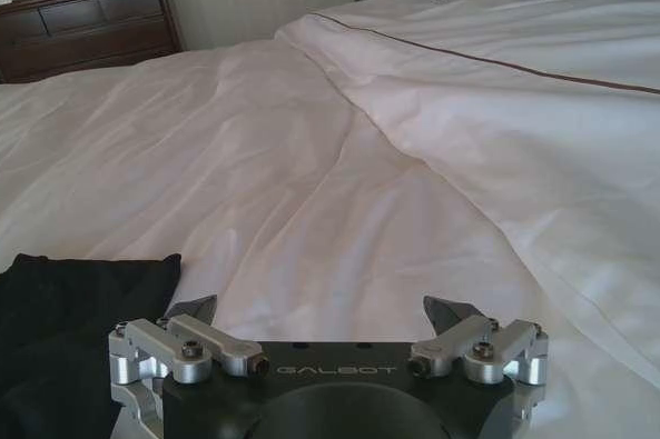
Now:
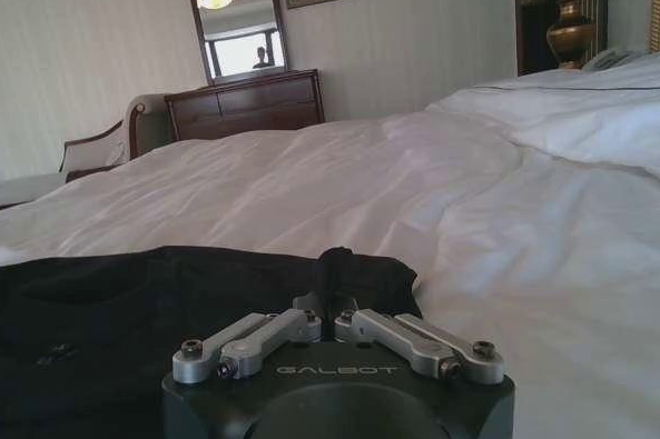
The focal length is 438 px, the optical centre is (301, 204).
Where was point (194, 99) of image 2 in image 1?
[7, 16]
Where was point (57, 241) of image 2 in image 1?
out of view
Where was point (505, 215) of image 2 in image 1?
[288, 278]
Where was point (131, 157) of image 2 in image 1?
out of view
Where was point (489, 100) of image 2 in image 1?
[329, 38]
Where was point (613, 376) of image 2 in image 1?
out of view
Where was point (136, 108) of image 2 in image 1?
out of view
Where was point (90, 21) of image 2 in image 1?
out of view
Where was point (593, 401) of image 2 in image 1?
out of view
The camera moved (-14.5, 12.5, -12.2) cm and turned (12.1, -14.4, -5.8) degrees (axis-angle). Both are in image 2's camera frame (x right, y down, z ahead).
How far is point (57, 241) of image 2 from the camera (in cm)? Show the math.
In image 1: out of view, so can't triangulate
Estimated depth ≈ 63.9 cm
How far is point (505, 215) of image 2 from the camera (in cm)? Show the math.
In image 1: (288, 278)
Lens distortion: small
Corrected for the turn = (288, 278) rotated by (-12.1, 14.4, 5.8) degrees = (389, 386)
Shift in y = 386 - 215 = 171 px
Pixels from centre = 386 - 204 = 182 px
Depth = (focal length · move down - pixels from centre · move ahead) / shift = (438 · 12.5 - 182 · (-12.2)) / 171 = (5475 - (-2220.4)) / 171 = 7695.4 / 171 = 45.0 cm
